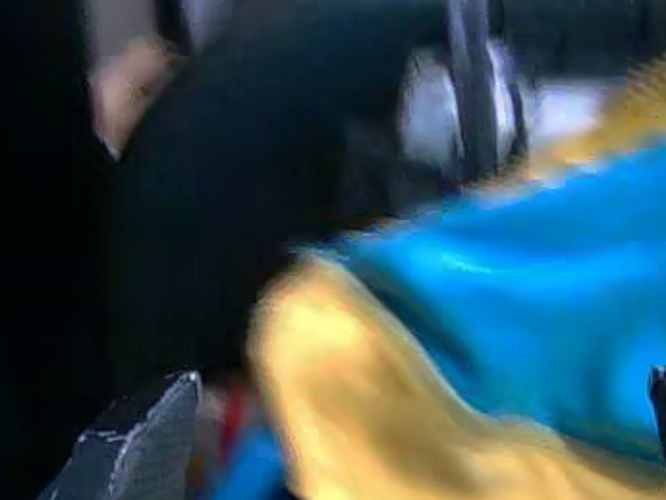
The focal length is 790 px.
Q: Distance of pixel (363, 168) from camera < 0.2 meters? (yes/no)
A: No.
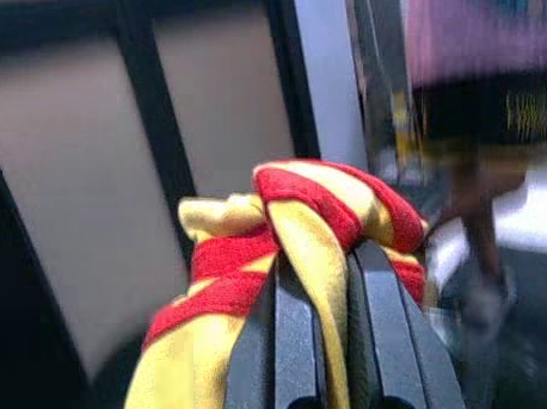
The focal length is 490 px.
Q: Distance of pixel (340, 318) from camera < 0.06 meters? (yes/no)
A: No.
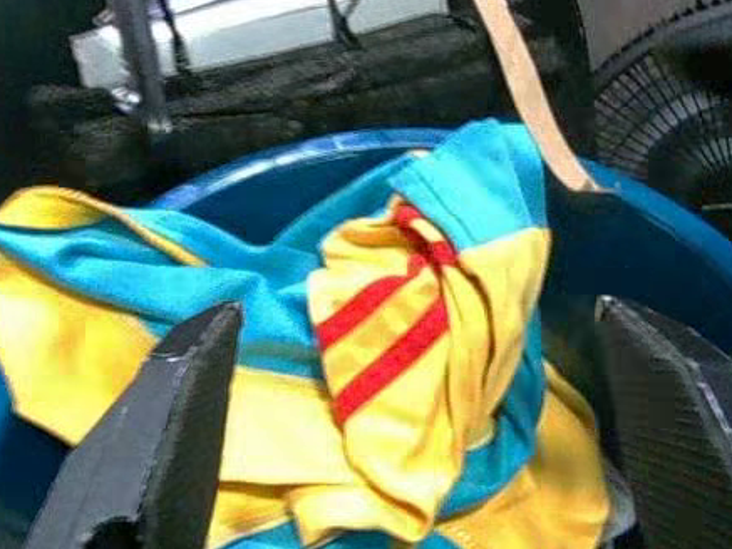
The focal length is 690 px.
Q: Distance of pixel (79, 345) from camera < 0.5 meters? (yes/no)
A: Yes.
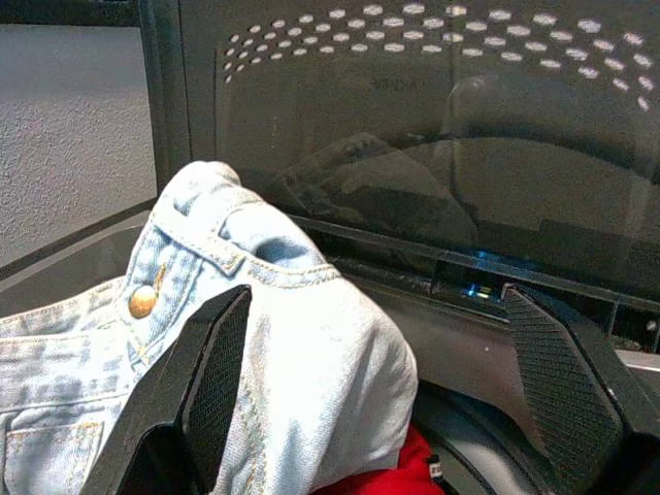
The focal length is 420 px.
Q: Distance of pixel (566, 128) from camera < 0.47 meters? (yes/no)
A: Yes.
